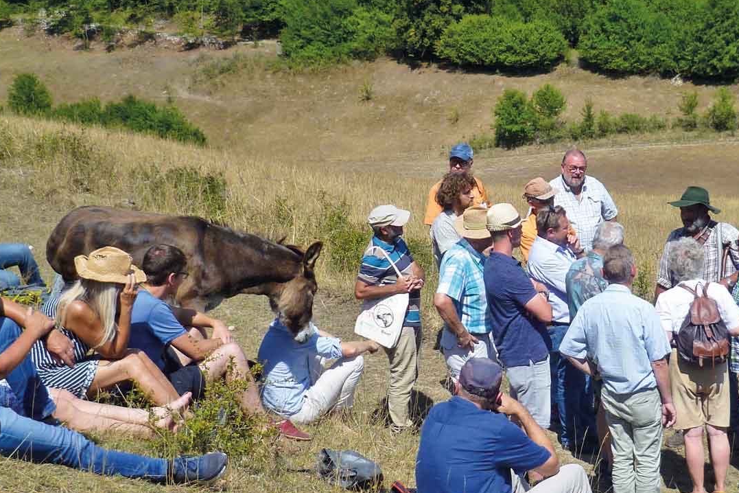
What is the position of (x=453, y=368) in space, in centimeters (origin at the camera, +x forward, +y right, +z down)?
(750, 61, 88)

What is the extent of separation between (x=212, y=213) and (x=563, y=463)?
765 cm

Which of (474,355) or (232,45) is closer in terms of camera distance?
(474,355)

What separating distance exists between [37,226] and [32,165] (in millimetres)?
2428

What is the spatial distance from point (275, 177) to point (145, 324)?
30.2 ft

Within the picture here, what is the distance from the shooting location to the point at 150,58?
66.1 meters

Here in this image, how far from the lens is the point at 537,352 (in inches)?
290

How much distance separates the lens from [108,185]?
1542cm

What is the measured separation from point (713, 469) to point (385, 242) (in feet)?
9.90

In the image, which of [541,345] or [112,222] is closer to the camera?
[541,345]

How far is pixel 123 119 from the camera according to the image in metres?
41.9

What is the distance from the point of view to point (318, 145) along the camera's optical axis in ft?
179

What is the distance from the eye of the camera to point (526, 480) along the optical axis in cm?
656

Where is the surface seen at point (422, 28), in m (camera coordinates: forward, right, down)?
(62.16, 3.17, -12.88)

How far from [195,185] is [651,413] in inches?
377

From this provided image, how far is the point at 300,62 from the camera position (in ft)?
207

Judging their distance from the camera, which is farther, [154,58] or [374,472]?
[154,58]

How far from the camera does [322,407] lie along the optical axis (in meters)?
7.56

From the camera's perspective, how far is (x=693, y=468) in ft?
23.9

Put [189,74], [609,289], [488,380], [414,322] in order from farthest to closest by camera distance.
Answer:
[189,74] → [414,322] → [609,289] → [488,380]

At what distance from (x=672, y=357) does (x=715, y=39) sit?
55.8m

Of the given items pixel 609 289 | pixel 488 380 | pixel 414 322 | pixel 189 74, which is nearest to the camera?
pixel 488 380

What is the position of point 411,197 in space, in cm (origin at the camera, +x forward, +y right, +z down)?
(1909, 77, -90)
